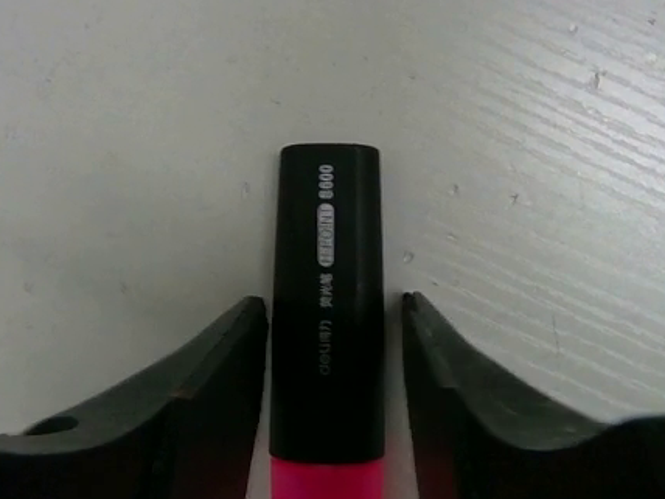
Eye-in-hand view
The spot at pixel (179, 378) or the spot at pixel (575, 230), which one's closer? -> The spot at pixel (179, 378), by the look of it.
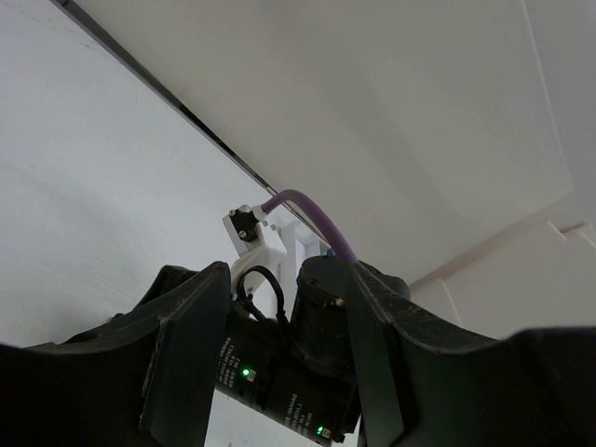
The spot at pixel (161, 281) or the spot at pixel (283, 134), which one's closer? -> The spot at pixel (161, 281), by the look of it.
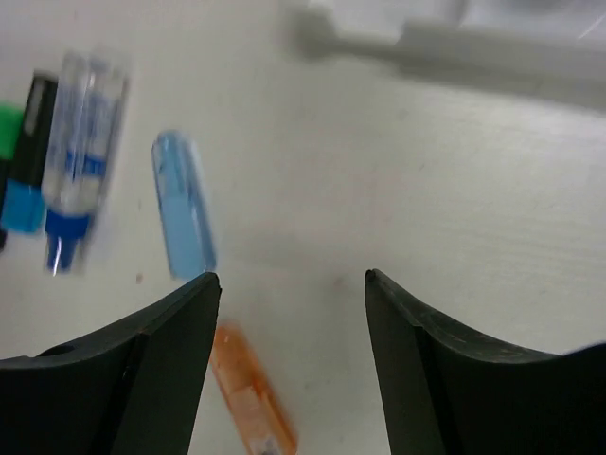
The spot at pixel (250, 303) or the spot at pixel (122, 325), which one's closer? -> The spot at pixel (122, 325), by the look of it.
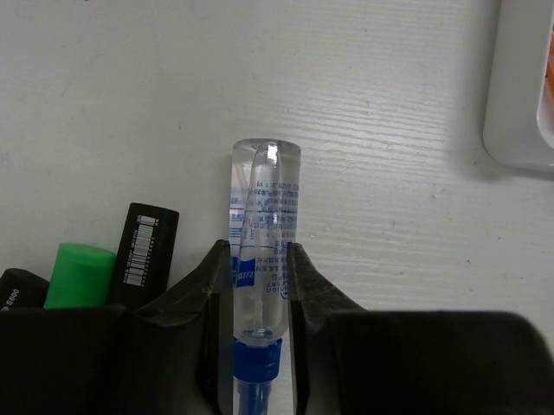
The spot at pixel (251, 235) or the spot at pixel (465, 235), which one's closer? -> The spot at pixel (251, 235), by the look of it.
